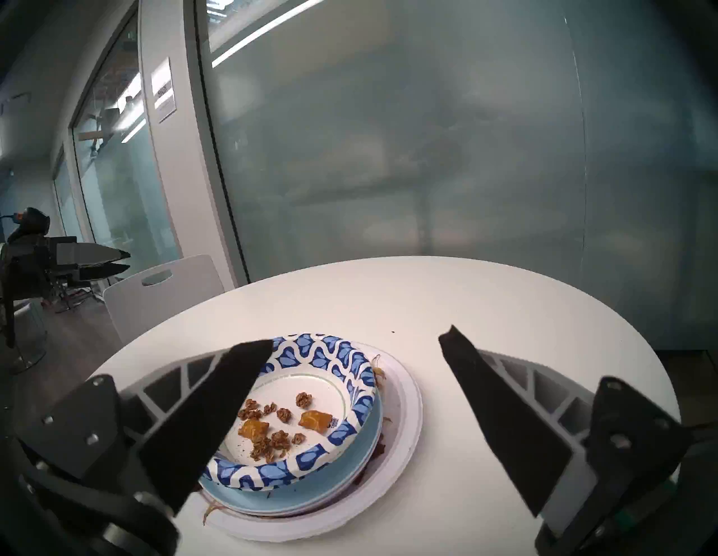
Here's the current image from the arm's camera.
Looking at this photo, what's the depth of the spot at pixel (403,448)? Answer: Looks like 20.9 cm.
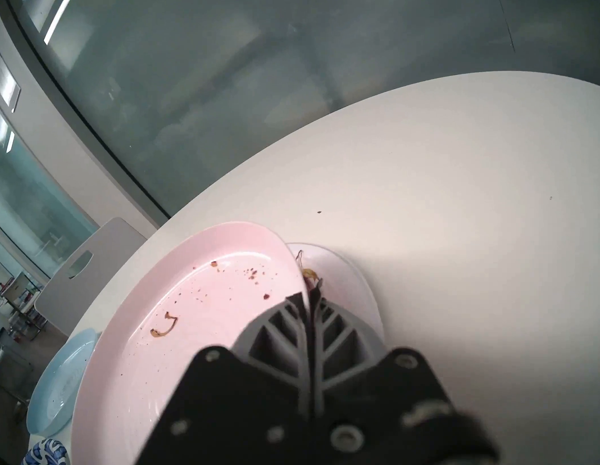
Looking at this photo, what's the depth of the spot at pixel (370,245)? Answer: Looks like 23.5 cm.
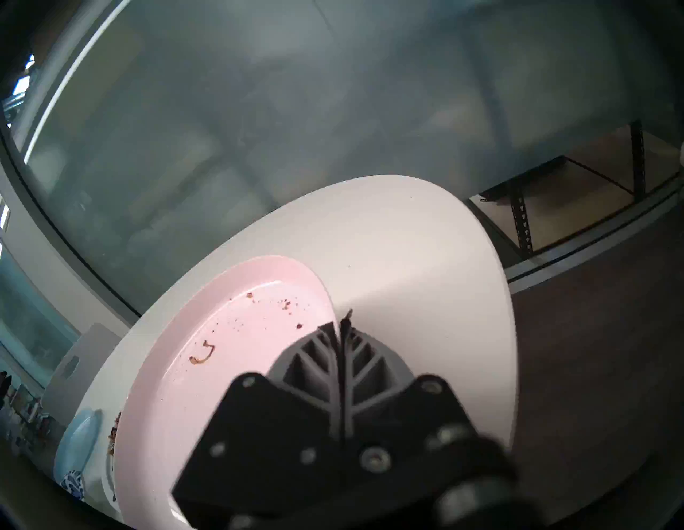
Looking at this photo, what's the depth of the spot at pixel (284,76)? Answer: Looks like 64.5 cm.
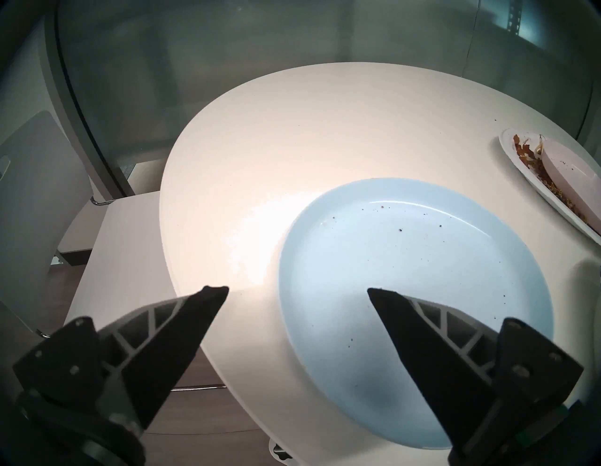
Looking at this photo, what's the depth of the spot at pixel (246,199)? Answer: Looks like 20.0 cm.
